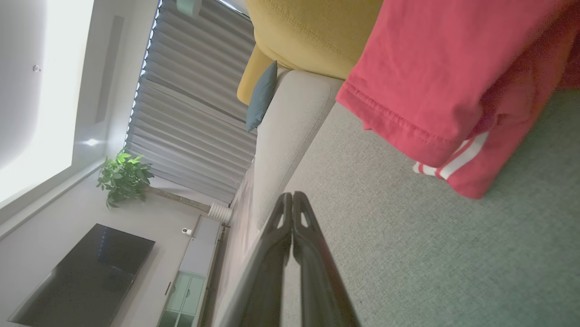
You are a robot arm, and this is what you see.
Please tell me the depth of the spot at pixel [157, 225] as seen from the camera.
3.215 m
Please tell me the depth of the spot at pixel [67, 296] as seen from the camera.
1.941 m
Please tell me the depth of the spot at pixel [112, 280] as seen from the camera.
2.250 m
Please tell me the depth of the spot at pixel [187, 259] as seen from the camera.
2.637 m
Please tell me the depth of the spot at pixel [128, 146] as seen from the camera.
3.806 m
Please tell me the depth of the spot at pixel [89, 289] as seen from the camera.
2.083 m
